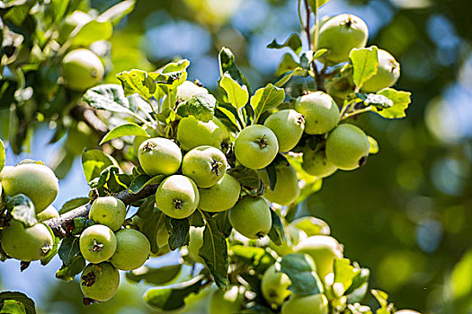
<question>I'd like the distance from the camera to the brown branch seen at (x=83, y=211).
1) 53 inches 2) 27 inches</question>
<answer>2)</answer>
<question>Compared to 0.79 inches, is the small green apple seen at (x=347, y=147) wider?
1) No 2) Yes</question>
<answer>2)</answer>
